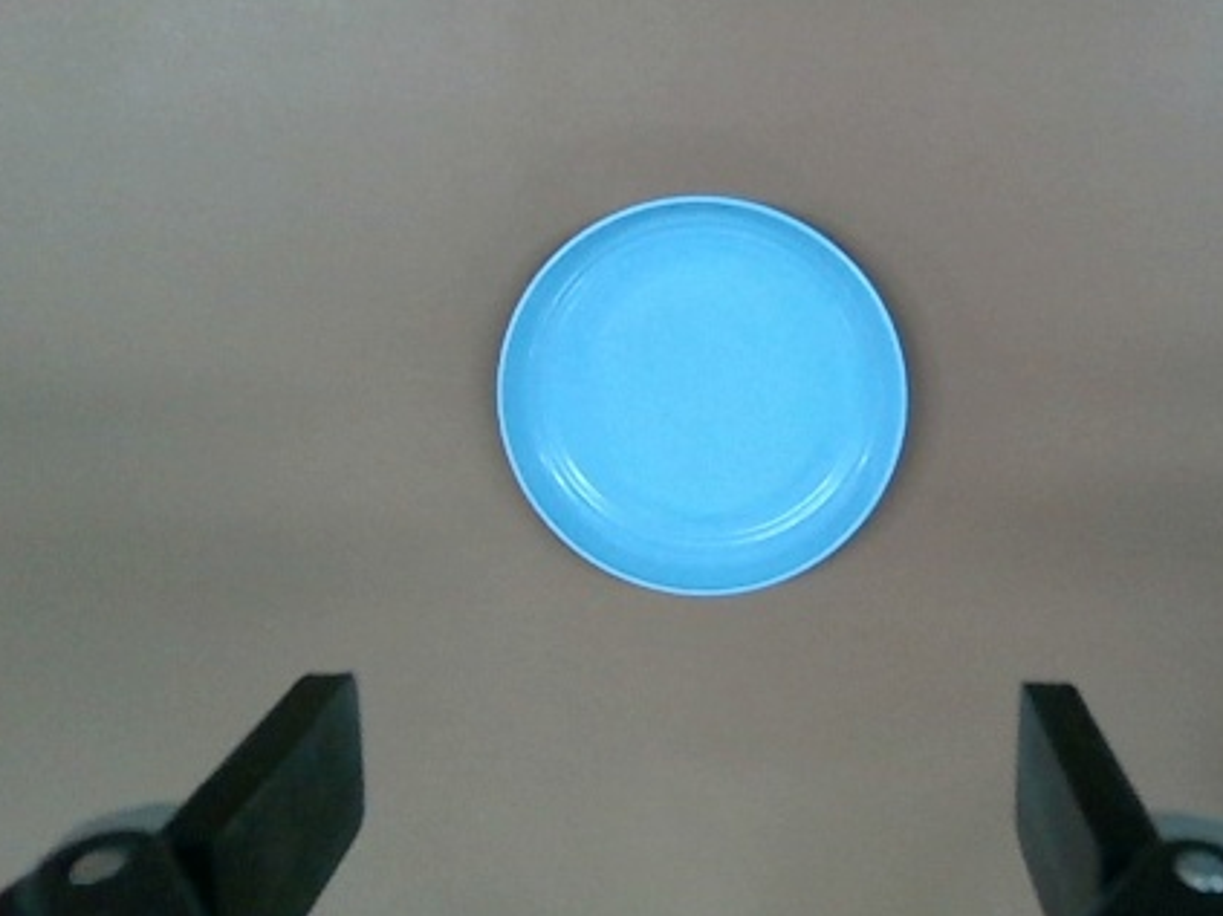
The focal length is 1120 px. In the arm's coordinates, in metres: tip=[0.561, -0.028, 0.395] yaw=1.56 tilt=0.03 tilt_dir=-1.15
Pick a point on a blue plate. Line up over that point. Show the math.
Blue plate: at (704, 377)
Going straight down, the gripper lands at: (768, 318)
Gap right in the picture ≈ -0.033 m
Gap up in the picture ≈ -0.029 m
Picture right, in the arm's axes = (cos(yaw), sin(yaw)) = (cos(1.56), sin(1.56)) = (0.011, 1.000)
Picture up, in the arm's axes = (-sin(yaw), cos(yaw)) = (-1.000, 0.011)
Move = gap right × picture right + gap up × picture up = -0.033 × (0.011, 1.000) + (-0.029) × (-1.000, 0.011) = (0.029, -0.033) m
New position = tip + move = (0.561, -0.028) + (0.029, -0.033) = (0.590, -0.061) m
Distance to move = √(0.029² + (-0.033)²) = 0.044 m
Lined up before the move (within 0.02 m)? 0.044 ≥ 0.02, so no
